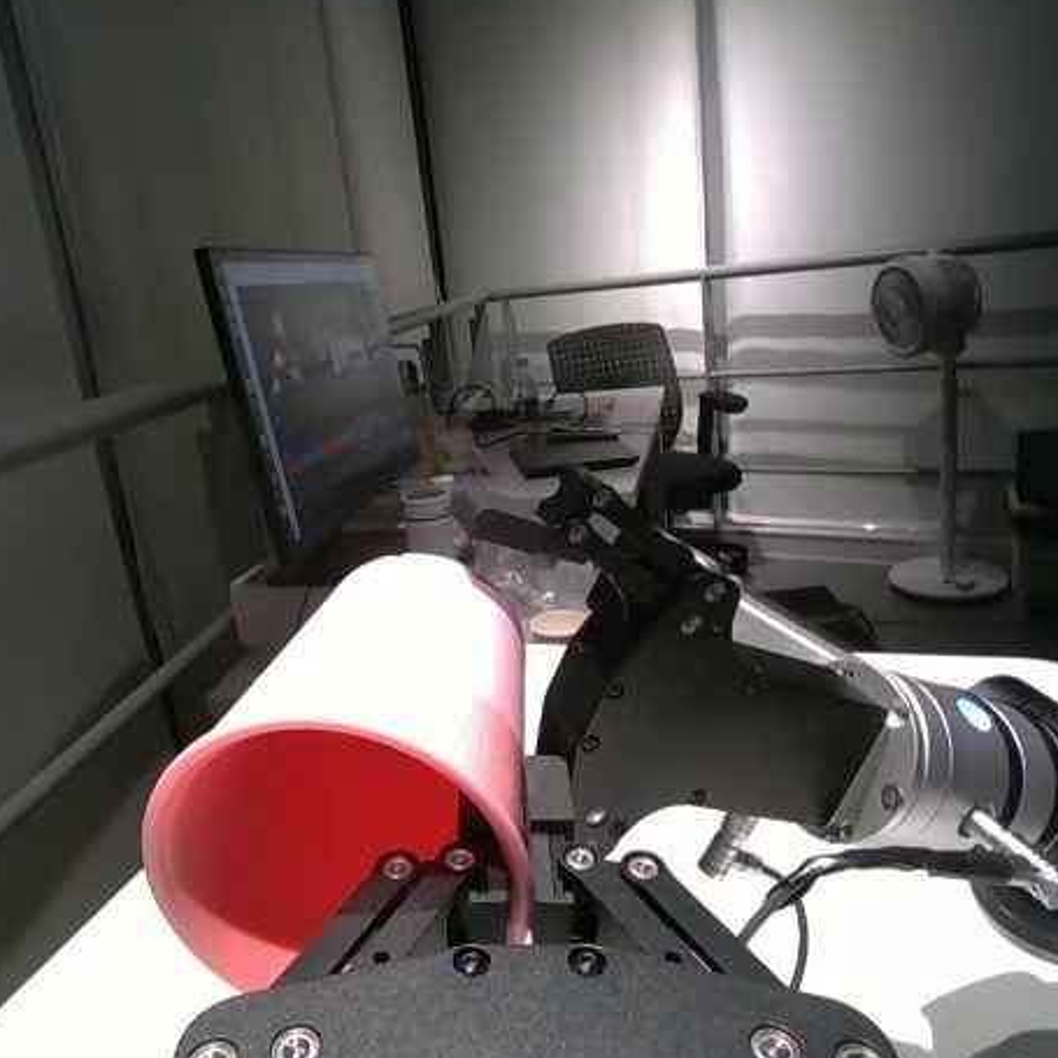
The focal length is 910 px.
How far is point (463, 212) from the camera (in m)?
3.267
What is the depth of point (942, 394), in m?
2.583
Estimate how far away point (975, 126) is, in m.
2.689
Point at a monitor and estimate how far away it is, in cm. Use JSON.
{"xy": [310, 389], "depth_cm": 122.2}
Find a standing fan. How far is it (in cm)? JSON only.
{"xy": [926, 308], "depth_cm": 241.3}
